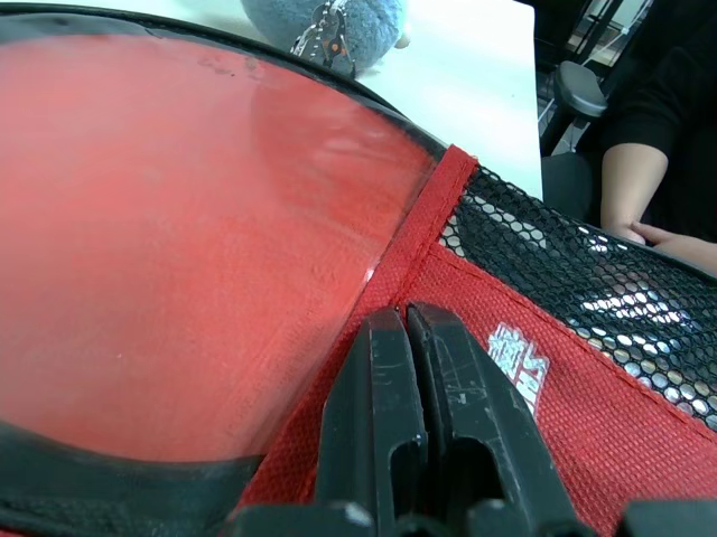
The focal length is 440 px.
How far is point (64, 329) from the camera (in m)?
0.090
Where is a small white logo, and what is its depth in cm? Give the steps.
Location: (518, 359)
Endpoints: (496, 327), (540, 388)
Size in pixels = √((540 − 496)² + (388 − 327)²) = 75 px
Physical size ≈ 1.7 cm
Depth = focal length × physical size ÷ size in pixels = 440 × 1.7 ÷ 75 = 10.0 cm
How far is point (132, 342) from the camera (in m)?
0.092
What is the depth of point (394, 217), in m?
0.128
